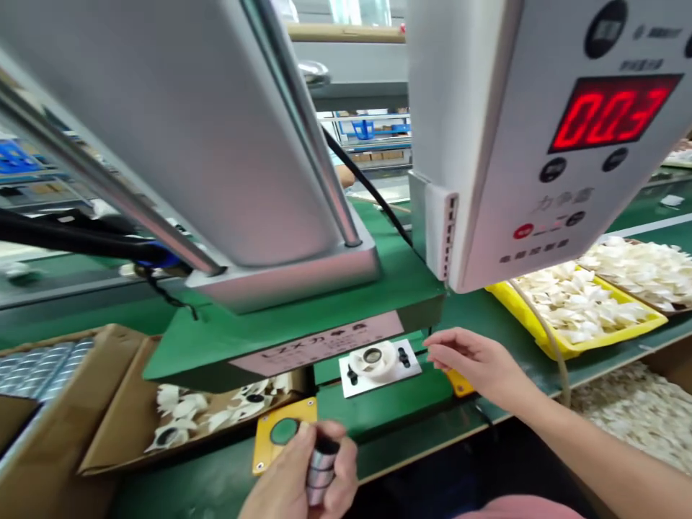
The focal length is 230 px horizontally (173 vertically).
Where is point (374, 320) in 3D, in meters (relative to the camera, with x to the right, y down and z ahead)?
(0.013, 0.036, 0.103)

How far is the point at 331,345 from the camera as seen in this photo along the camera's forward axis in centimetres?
11.3

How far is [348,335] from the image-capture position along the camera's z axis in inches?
4.29

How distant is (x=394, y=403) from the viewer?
277 mm

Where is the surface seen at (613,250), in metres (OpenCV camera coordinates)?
(0.541, -0.024, 0.337)

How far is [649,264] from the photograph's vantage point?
284 mm

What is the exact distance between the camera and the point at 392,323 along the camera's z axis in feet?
0.362

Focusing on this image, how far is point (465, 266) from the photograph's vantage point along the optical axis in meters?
0.091

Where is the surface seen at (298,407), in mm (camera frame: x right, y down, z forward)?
(-55, 245, 317)

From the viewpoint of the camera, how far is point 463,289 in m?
0.100

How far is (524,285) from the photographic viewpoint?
1.222 feet

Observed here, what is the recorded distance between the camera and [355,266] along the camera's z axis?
0.111 m
